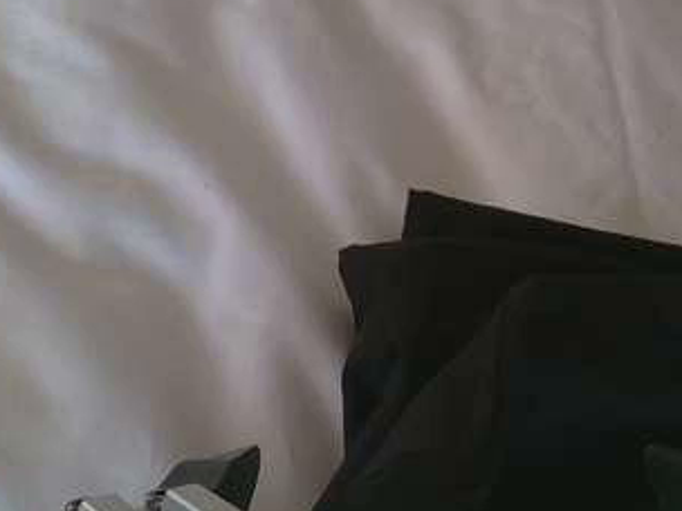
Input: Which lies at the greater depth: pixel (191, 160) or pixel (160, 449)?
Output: pixel (191, 160)
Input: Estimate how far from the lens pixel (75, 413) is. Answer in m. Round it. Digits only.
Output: 0.28
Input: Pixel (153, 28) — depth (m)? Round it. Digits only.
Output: 0.42
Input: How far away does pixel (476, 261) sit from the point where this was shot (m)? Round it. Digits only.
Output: 0.31
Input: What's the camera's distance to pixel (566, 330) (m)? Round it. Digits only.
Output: 0.28
